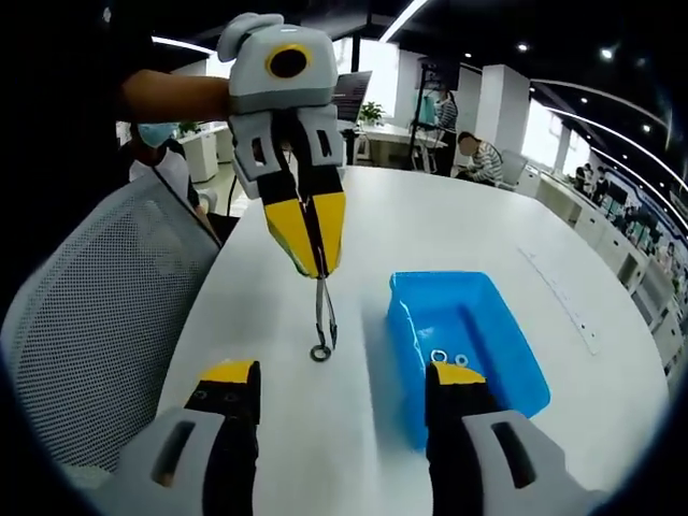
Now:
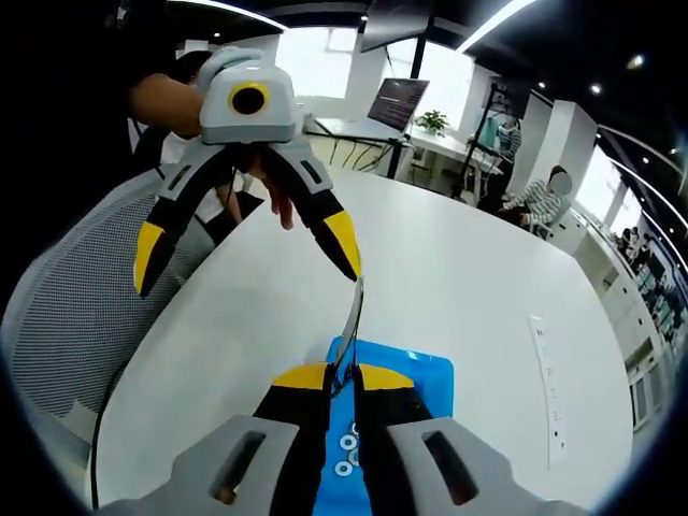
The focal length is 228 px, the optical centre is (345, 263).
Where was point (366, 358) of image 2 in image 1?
[418, 291]
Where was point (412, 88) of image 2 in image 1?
[356, 81]
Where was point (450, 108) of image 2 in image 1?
[384, 96]
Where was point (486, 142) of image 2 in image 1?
[426, 119]
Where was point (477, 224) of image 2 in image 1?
[441, 188]
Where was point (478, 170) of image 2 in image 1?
[424, 148]
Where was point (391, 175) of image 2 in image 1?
[350, 163]
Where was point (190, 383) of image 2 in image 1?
hidden
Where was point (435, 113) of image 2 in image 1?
[371, 104]
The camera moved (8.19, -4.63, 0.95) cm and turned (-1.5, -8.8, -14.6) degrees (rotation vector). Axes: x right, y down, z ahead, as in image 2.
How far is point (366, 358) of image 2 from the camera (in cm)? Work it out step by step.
Same point in image 1: (418, 291)
Lens distortion: too large to triangulate
Estimated depth: about 20.7 cm
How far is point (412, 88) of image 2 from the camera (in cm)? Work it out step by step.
Same point in image 1: (356, 81)
Lens distortion: too large to triangulate
Estimated depth: about 60.7 cm
